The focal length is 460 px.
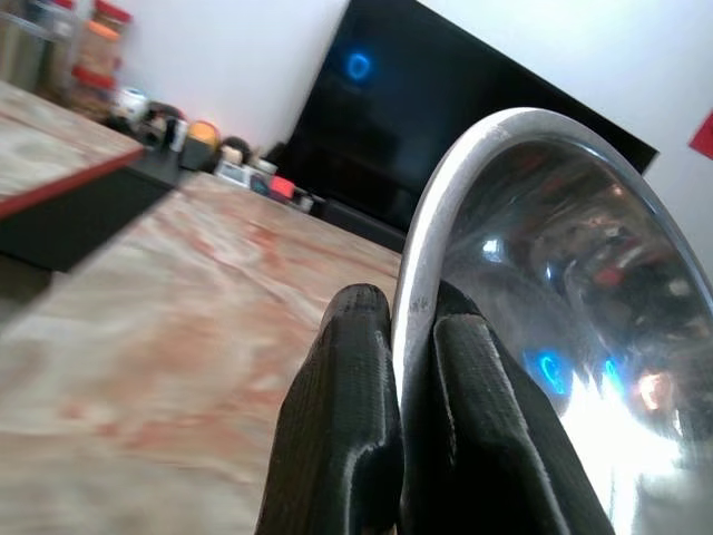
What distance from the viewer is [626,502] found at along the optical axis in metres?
0.15

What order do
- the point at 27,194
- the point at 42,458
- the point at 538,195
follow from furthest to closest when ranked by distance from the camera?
the point at 27,194, the point at 42,458, the point at 538,195

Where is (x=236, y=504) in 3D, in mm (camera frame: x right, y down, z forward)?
(-65, 124, 235)

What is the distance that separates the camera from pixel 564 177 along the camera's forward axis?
140 millimetres

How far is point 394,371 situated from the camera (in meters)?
0.07

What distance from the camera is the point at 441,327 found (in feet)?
0.24

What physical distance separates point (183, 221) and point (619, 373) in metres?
0.50

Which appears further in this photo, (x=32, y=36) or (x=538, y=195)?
(x=32, y=36)

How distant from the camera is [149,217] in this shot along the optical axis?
20.13 inches

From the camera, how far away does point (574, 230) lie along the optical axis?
15.6 centimetres

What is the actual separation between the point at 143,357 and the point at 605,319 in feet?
0.90

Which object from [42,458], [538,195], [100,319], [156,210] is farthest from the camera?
[156,210]

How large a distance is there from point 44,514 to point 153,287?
22.1cm

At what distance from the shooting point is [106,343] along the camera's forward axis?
29.7cm

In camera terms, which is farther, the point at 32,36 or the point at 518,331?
the point at 32,36

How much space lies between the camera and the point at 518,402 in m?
0.06

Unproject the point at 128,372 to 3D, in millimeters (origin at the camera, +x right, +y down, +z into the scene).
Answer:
(-146, 66, 283)

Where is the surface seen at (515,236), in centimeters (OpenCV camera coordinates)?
(5.1, -1.0, 14.9)

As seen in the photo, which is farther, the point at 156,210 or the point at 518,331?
the point at 156,210

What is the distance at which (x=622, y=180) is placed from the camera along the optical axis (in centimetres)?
14.7

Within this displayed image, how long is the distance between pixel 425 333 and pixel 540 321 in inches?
3.89

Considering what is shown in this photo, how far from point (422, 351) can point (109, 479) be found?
0.689 ft

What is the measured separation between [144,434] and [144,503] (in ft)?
0.14
